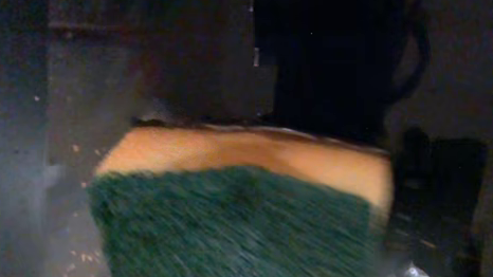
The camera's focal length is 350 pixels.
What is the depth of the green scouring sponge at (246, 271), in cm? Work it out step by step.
Physical size ~ 5.3 cm
Edges: (111, 271), (371, 271)
Size in the image = 371 - 111 = 260 px
Depth = focal length * physical size / size in the image = 350 * 5.3 / 260 = 7.1 cm
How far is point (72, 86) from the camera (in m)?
0.08
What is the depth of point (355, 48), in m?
0.07
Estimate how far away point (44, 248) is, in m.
0.10
